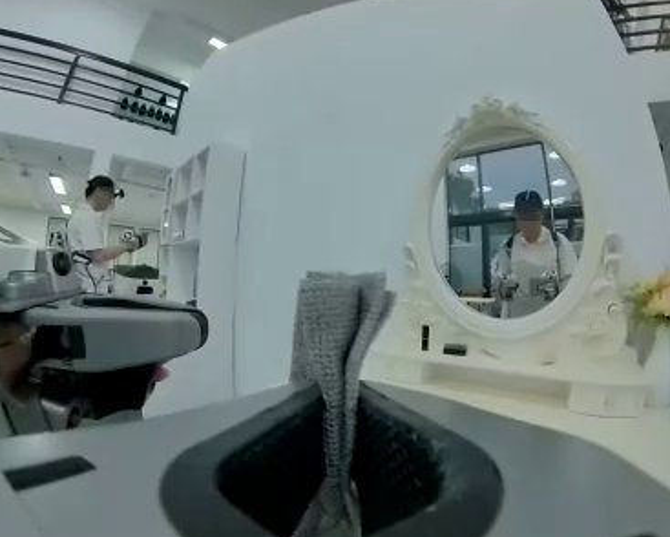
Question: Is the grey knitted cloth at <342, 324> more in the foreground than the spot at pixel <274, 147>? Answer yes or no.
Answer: yes

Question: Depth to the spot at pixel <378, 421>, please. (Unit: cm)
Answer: 8.7 cm

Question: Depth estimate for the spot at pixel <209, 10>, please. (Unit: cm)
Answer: 334.4 cm

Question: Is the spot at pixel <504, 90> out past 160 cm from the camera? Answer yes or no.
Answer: no

